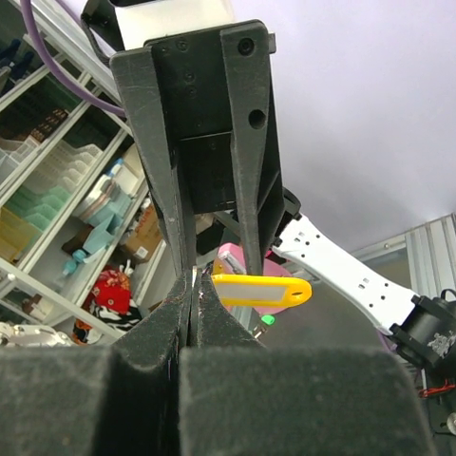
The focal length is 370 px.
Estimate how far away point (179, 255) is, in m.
0.175
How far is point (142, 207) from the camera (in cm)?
254.9
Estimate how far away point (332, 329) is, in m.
0.757
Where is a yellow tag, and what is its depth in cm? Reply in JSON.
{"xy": [237, 290], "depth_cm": 16.0}
